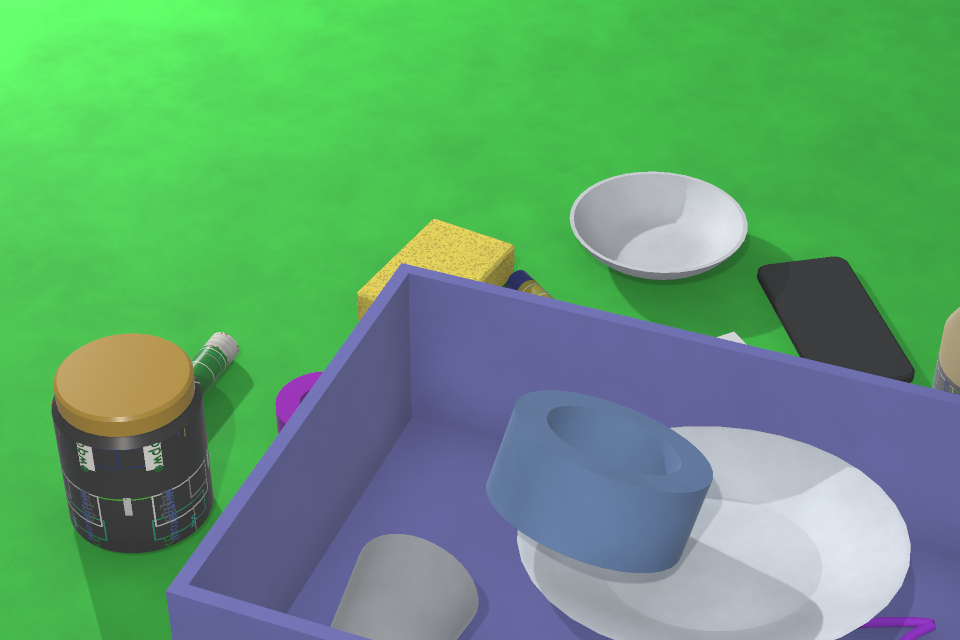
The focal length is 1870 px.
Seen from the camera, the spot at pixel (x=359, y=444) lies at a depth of 113.4 centimeters.
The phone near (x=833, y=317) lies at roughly 129.8 centimeters from the camera.
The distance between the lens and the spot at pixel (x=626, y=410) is 104.2 centimeters.
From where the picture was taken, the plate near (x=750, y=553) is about 101.7 centimeters away.
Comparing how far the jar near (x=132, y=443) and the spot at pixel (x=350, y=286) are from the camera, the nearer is the jar near (x=132, y=443).
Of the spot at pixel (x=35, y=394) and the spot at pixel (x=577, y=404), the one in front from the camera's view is the spot at pixel (x=577, y=404).
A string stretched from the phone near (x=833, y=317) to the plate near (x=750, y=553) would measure 32.4 centimeters.
